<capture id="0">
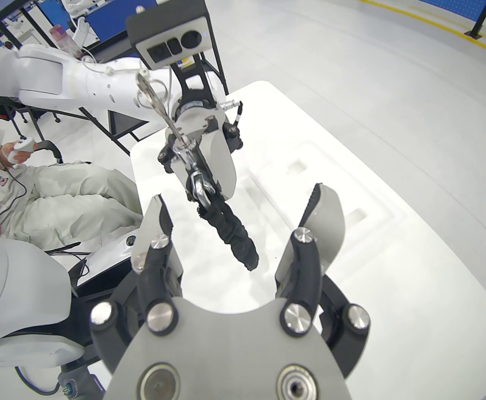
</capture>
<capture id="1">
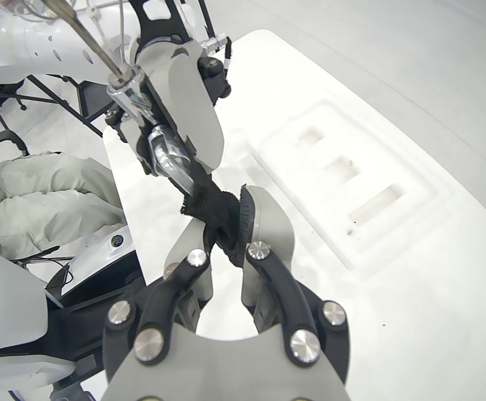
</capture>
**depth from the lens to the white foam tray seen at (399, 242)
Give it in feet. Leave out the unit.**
1.1

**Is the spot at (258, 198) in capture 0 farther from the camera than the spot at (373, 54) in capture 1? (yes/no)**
No

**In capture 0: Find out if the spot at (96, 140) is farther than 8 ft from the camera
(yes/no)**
No

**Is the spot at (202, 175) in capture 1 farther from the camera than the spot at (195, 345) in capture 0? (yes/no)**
Yes

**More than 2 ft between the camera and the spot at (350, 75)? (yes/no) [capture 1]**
Yes

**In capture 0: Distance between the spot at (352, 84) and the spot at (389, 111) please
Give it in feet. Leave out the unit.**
1.1

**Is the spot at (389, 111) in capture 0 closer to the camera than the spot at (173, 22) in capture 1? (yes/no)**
No

